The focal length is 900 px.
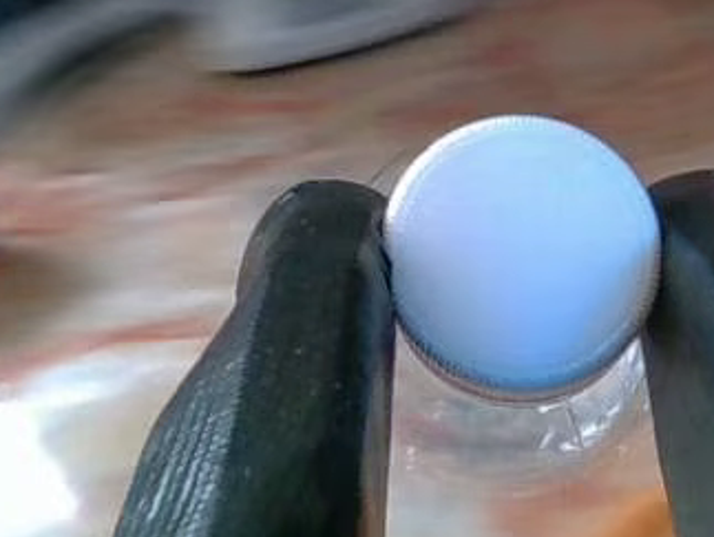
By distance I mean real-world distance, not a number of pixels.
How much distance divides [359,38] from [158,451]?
71.4 cm

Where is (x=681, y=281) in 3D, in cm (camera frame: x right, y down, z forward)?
(3.1, 0.1, 8.5)

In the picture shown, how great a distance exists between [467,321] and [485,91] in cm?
60.3

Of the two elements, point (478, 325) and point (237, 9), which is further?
point (237, 9)

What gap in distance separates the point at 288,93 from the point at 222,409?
698 mm

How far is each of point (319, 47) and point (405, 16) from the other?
0.078 m

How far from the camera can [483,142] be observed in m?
0.094

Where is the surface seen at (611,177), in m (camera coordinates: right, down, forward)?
(0.026, -0.009, 0.091)

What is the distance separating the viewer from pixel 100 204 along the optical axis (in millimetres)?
640

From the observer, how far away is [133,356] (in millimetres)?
490

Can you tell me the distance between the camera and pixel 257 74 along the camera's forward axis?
2.580 ft

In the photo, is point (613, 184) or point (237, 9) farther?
point (237, 9)

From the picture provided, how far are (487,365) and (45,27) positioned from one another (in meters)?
0.954

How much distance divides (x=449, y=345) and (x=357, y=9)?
0.699 metres

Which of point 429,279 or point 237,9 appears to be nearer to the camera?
point 429,279

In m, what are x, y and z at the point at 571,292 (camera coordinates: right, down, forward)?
(0.021, 0.002, 0.089)

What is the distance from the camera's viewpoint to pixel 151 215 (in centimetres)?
60.5

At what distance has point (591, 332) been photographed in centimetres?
8.8

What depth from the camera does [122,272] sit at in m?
0.557

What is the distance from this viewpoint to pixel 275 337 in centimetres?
7.1

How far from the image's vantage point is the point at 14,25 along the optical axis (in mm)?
928
